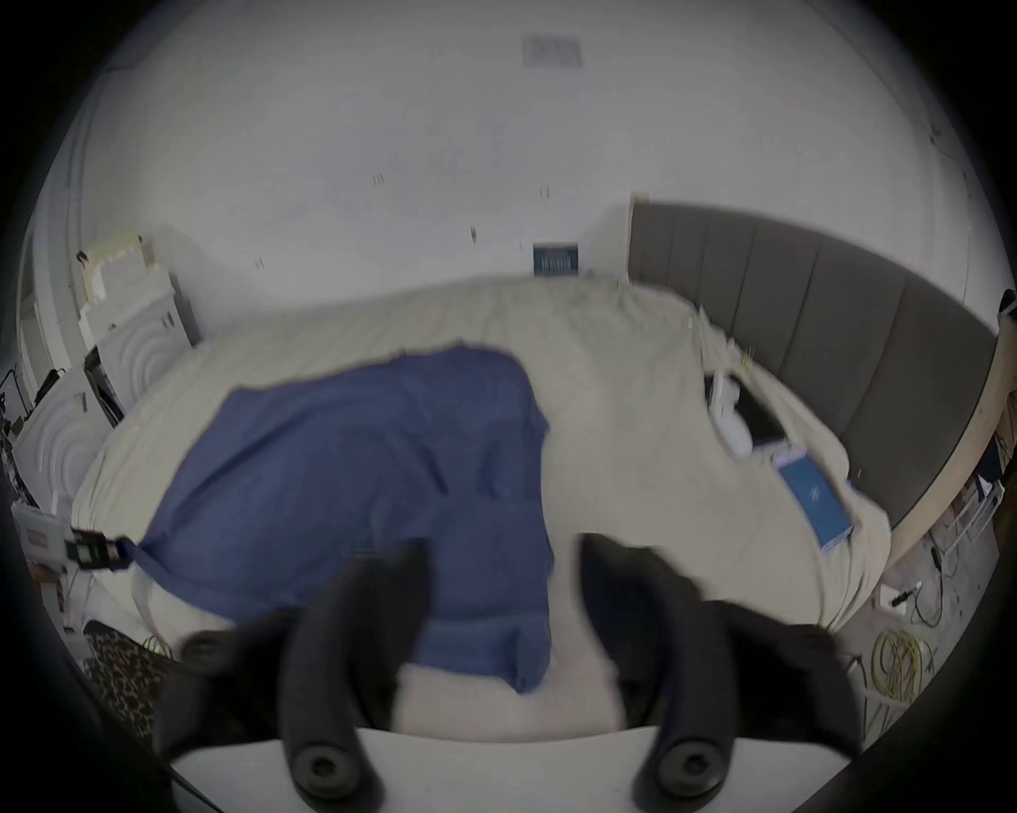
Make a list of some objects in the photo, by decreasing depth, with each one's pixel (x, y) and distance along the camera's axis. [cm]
dark blue sign: [556, 260], 107.4 cm
white plastic object: [732, 430], 32.2 cm

